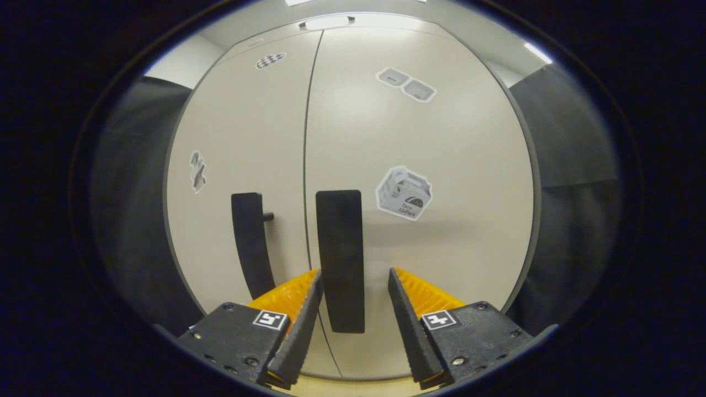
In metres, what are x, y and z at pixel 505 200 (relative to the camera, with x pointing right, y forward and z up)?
(0.162, 0.138, 0.002)

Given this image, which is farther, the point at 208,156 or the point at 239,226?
the point at 208,156

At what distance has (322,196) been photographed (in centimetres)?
11.5

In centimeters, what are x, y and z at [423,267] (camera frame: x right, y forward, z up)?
(6.4, 14.5, -6.8)

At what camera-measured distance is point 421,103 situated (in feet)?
0.461

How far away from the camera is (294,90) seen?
0.484ft

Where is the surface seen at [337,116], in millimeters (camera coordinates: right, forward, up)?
(-16, 146, 92)

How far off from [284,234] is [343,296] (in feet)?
0.268

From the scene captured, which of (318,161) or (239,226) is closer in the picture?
(239,226)

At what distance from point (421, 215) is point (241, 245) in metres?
0.147

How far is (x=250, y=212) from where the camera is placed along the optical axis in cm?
10.8

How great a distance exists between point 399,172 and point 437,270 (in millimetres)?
110

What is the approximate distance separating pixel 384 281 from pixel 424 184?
0.106 metres

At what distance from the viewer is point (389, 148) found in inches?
5.66

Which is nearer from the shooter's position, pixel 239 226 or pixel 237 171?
pixel 239 226

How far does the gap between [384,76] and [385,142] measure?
0.308 feet

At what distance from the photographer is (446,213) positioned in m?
0.142

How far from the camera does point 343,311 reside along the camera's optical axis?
0.121 meters

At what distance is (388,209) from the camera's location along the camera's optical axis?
14.5cm

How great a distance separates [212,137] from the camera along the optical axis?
154mm

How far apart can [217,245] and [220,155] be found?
0.394ft
